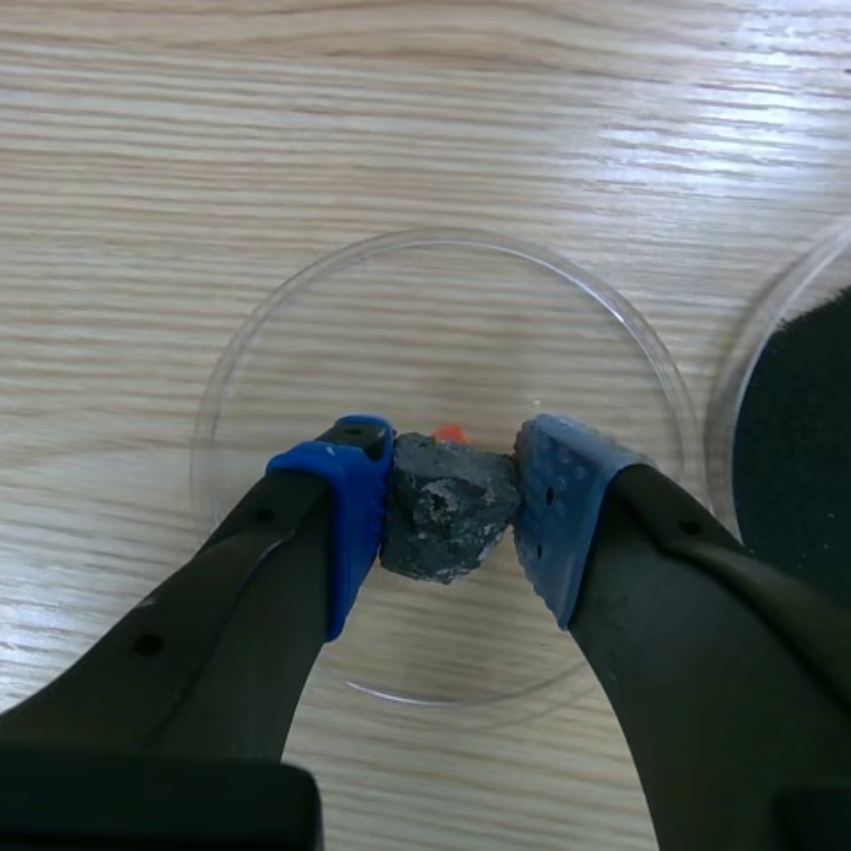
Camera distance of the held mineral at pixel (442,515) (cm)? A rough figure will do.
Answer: 13 cm.
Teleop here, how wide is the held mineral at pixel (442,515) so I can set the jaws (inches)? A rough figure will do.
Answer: 1 in.
